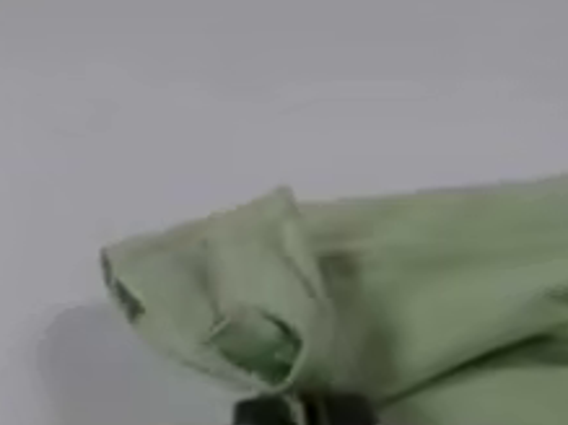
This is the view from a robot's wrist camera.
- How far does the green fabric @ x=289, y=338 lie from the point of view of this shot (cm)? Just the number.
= 25.6
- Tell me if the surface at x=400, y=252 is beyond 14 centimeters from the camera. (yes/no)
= yes
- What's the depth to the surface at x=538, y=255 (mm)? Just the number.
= 287
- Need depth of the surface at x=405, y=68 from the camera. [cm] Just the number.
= 42.6
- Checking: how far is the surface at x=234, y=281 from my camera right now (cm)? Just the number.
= 27.1
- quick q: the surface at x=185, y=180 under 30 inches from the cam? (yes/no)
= yes
